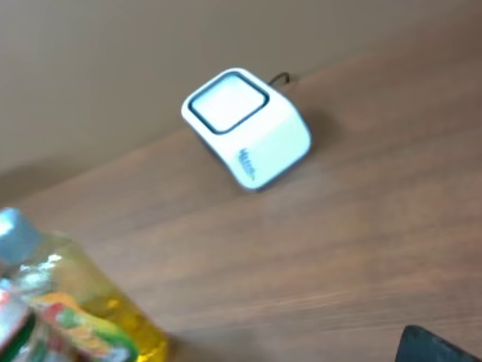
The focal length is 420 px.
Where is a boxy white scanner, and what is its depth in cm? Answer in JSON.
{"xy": [244, 119], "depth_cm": 43.4}
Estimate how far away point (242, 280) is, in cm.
35.4
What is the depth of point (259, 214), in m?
0.411
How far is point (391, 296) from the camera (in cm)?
27.1
